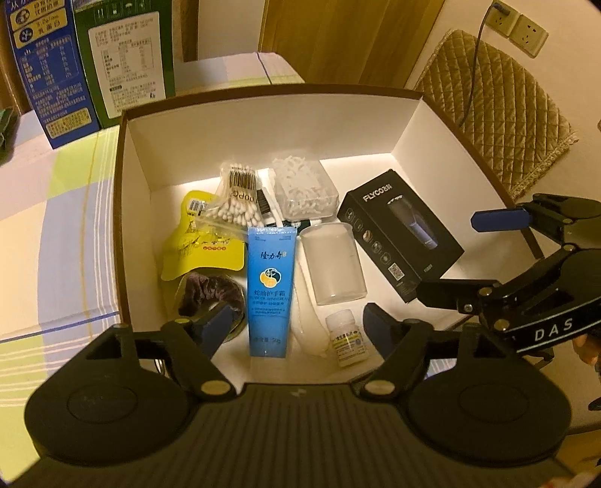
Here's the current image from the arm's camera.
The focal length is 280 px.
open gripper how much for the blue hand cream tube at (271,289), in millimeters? About 38 millimeters.
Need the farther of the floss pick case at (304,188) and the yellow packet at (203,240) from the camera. The floss pick case.
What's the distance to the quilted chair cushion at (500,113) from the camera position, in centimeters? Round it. About 47 centimeters.
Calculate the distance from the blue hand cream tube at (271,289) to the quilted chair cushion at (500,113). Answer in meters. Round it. About 0.63 meters.
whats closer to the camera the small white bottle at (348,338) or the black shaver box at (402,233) The small white bottle.
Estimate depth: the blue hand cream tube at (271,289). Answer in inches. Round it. About 9 inches.
